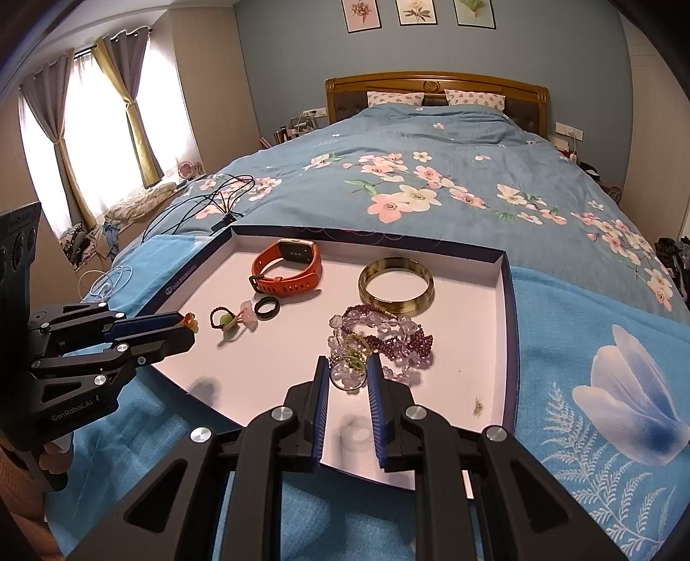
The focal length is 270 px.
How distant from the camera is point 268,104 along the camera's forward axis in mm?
2103

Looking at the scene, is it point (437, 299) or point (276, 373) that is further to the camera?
point (437, 299)

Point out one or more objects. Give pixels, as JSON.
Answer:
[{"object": "clear ring", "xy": [340, 373]}]

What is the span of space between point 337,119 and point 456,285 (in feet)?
7.483

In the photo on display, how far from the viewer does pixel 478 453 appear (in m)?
0.062

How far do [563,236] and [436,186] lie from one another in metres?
0.300

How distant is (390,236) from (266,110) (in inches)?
112.44

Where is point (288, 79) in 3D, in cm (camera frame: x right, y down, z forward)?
(-55.0, -209.1, 183.8)

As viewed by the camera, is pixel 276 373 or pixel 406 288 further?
pixel 406 288

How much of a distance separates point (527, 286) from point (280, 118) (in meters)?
2.830

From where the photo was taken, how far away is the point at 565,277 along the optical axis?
0.302 m

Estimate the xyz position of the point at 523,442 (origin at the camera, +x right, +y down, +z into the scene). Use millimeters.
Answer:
(103, 83, 112)

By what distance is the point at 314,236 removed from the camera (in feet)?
0.844

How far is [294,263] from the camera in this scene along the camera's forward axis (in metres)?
0.264

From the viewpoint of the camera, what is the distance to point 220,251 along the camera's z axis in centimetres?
28.5

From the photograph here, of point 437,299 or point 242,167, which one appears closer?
point 437,299

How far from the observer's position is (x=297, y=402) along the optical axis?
0.291 ft

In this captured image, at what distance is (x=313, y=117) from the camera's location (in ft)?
6.704
